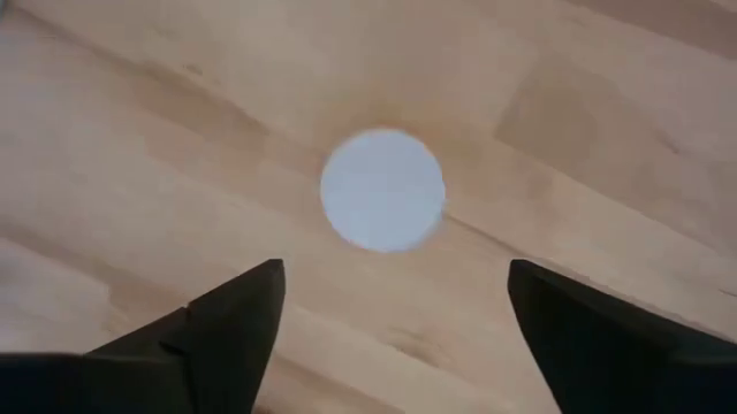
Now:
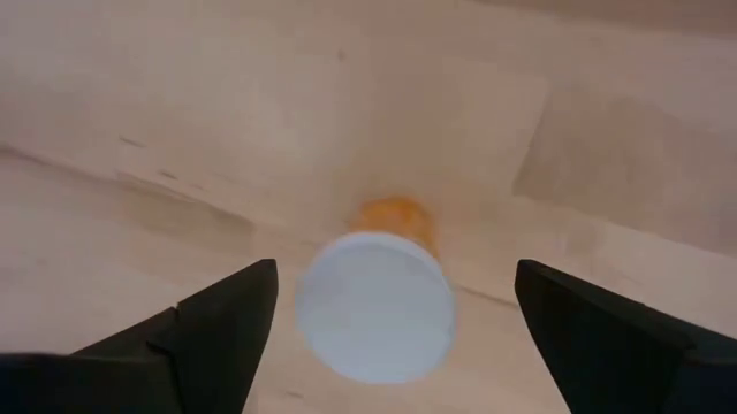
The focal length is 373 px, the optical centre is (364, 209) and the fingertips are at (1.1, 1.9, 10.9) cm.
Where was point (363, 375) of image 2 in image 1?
[367, 241]
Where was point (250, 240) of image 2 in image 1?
[264, 143]
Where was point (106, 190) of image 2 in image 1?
[128, 73]
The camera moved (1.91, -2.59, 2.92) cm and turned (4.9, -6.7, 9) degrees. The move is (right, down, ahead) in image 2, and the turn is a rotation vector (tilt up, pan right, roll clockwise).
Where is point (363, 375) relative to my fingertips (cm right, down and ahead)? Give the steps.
Match in image 1: (367, 241)
Lens distortion: small
Without the rotation = (367, 241) rotated by (-4.9, 6.7, -9) degrees = (419, 269)
Shift in y = 269 - 375 = -106 px
Pixels from centre = 269 - 209 = 60 px
Depth = (focal length * move down - pixels from centre * move ahead) / shift = (373 * (-2.59) - 60 * 2.92) / (-106) = (-966.07 - 175.2) / (-106) = -1141.27 / (-106) = 10.8 cm
Right of the camera = (x - centre x) * depth / focal length = (363 - 364) * 10.8 / 373 = 0.0 cm
Down from the camera = (y - centre y) * depth / focal length = (375 - 209) * 10.8 / 373 = 4.8 cm
From the fingertips = (right, down, depth) - fingertips = (0.0, 4.8, 10.8) - (1.1, 1.9, 10.9) = (-1.1, 2.9, -0.1) cm
Would the fingertips close on that exact spot? no
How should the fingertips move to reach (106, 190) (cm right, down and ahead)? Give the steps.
Match in image 1: (128, 73)
Lens distortion: small
Without the rotation = (128, 73) rotated by (-4.9, 6.7, -9) degrees = (175, 147)
Shift in x = 175 - 106 = 69 px
Pixels from centre = 175 - 364 = -189 px
Depth = (focal length * move right - pixels from centre * move ahead) / shift = (373 * 1.91 - (-189) * 2.92) / 69 = (712.43 - (-551.88)) / 69 = 1264.31 / 69 = 18.3 cm
Right of the camera ~ -12.8 cm
Down from the camera ~ -1.0 cm
From the fingertips = (right, down, depth) - fingertips = (-12.8, -1.0, 18.3) - (1.1, 1.9, 10.9) = (-13.9, -2.9, 7.4) cm
Would the fingertips close on that exact spot? no
